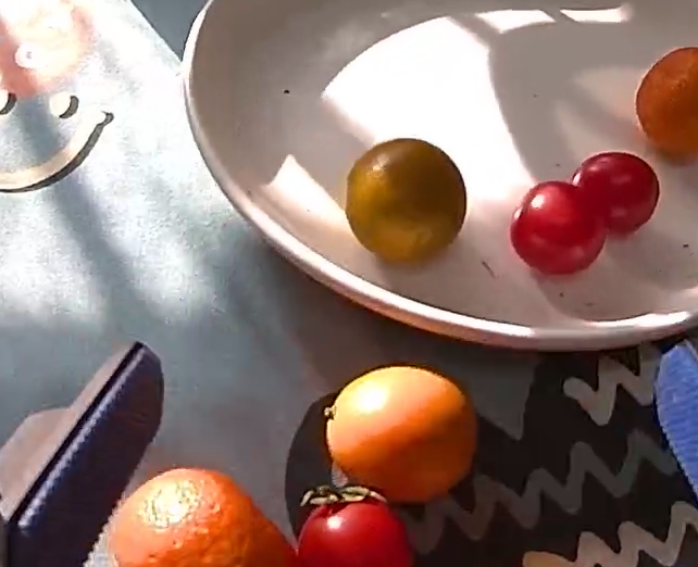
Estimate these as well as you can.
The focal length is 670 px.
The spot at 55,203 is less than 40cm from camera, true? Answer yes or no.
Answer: Yes
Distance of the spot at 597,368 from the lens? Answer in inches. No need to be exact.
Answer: 8in.
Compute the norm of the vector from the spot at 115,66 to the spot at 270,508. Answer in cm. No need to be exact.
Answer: approx 21cm
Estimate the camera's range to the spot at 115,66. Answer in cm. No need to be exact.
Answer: Roughly 28cm.
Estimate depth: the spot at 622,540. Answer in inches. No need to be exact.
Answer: Maybe 7in.
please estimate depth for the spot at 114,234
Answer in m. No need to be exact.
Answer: The spot at 114,234 sits about 0.23m away.
